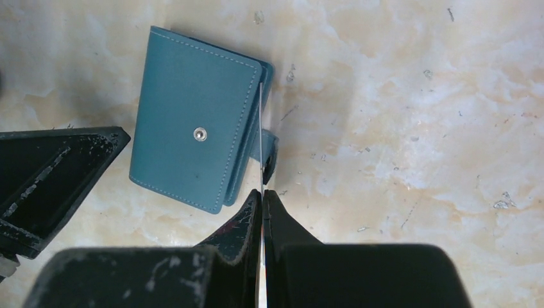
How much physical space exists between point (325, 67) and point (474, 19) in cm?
8.1

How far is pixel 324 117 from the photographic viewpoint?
0.577ft

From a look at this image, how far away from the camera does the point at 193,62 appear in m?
0.160

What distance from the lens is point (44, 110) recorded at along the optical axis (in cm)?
21.2

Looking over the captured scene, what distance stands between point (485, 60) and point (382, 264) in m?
0.170

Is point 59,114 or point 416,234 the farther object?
point 59,114

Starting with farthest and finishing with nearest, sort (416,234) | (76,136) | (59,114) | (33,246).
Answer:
1. (59,114)
2. (416,234)
3. (76,136)
4. (33,246)

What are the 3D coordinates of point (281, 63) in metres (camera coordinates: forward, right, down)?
(0.171, 0.006, -0.057)

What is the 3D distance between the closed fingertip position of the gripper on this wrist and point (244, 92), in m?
0.059

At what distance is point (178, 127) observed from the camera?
0.573 feet

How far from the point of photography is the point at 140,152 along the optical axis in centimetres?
18.7

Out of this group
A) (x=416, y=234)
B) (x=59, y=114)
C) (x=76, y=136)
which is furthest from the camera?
(x=59, y=114)

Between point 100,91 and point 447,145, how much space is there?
0.776 feet

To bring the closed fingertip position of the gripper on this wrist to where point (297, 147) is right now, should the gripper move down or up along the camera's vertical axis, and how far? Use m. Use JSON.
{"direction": "up", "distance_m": 0.026}

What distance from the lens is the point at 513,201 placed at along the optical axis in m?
0.170

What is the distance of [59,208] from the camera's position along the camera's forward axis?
6.05 inches

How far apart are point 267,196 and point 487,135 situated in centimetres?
13.7

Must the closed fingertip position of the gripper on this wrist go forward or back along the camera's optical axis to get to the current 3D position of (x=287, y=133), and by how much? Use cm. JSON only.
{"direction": "forward", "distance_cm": 3.4}

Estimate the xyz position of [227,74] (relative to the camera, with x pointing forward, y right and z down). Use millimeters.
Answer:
(159, -26, -47)

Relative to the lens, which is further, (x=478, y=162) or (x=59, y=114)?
(x=59, y=114)

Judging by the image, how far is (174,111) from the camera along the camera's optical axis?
17.2 centimetres

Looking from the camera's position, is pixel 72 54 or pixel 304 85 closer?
pixel 304 85

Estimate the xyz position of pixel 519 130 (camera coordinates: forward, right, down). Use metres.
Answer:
(0.158, 0.143, -0.015)

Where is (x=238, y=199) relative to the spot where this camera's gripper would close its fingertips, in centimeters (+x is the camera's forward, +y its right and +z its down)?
(5.6, -2.1, 1.2)

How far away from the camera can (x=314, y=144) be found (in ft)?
0.598

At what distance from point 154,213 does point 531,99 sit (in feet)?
0.857

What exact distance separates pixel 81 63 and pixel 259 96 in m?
0.135
